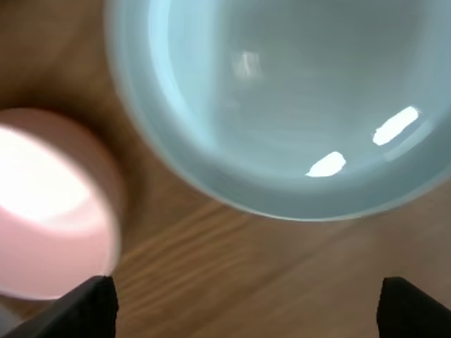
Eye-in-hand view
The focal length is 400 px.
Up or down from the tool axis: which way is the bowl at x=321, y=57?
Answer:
up
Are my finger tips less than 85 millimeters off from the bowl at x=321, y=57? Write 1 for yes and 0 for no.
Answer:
0
